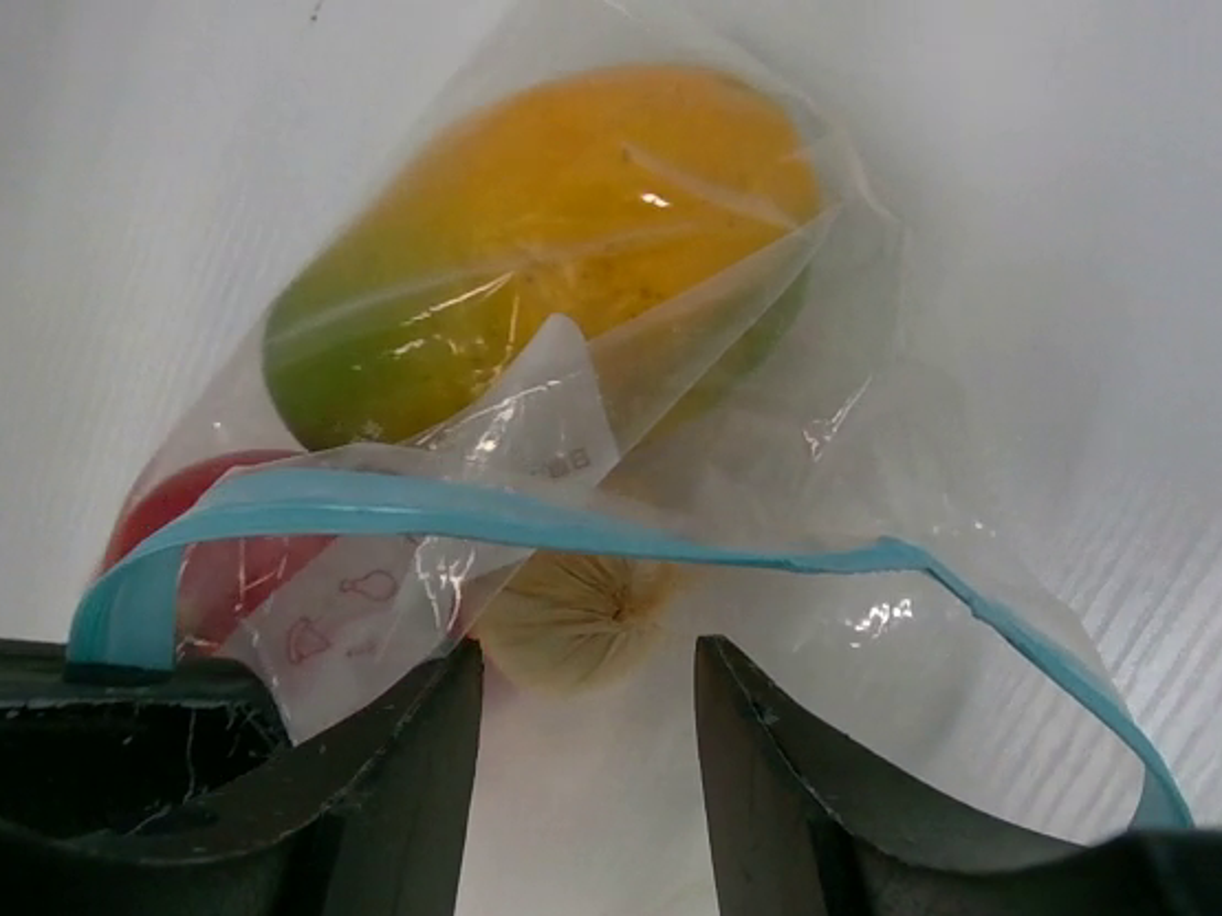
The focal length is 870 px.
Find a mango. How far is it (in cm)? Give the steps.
Pixel: (591, 197)
Endpoints: (265, 372), (771, 99)
Size in pixels = √((771 - 265)² + (372 - 99)²) = 575 px
Real size ≈ 10.1 cm
Distance = focal length × real size / size in pixels = 870 × 10.1 / 575 = 15.3 cm
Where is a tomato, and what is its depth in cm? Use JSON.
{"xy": [227, 573], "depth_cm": 12.6}
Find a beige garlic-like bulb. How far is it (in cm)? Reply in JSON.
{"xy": [571, 626], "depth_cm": 17.0}
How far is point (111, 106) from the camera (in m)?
0.233
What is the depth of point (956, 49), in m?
0.171
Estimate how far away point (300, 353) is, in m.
0.150
